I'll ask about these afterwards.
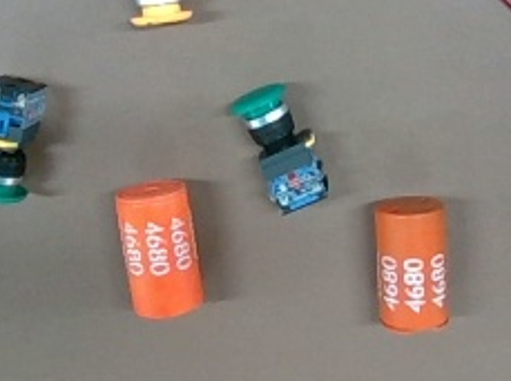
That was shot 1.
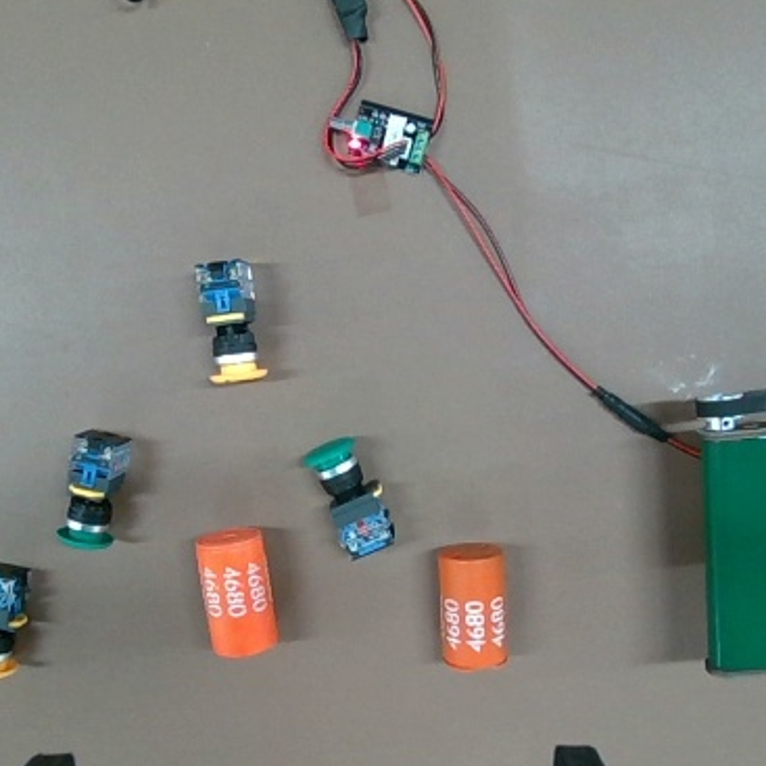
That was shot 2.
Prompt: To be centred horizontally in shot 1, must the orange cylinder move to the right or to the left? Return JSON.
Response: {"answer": "right"}

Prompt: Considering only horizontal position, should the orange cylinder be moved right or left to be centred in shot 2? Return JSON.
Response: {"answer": "right"}

